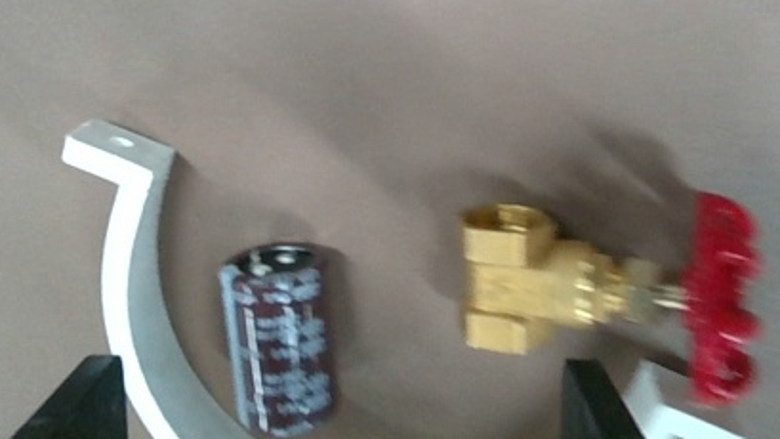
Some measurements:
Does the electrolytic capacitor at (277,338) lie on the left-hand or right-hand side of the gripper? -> Going by the photo, left.
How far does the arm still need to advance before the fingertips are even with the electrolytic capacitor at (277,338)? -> 1.4 in.
